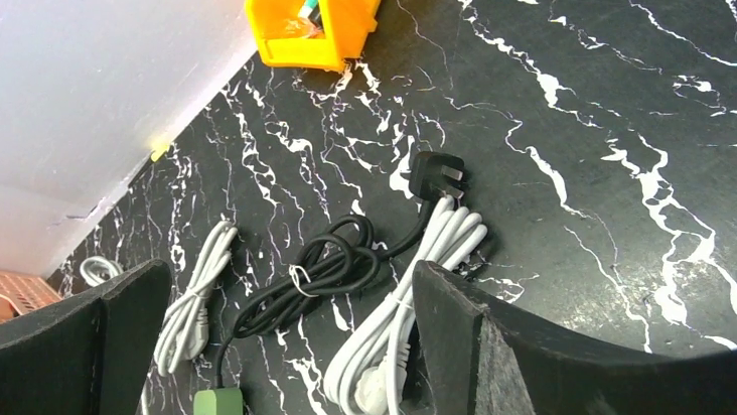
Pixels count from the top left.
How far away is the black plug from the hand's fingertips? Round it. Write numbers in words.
twenty centimetres

